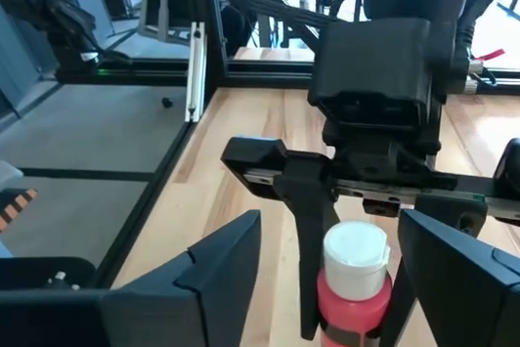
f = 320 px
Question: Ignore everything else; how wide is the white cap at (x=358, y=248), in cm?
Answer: I'd say 2.5 cm.

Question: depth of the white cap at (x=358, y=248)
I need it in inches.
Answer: Estimated at 5.0 in.

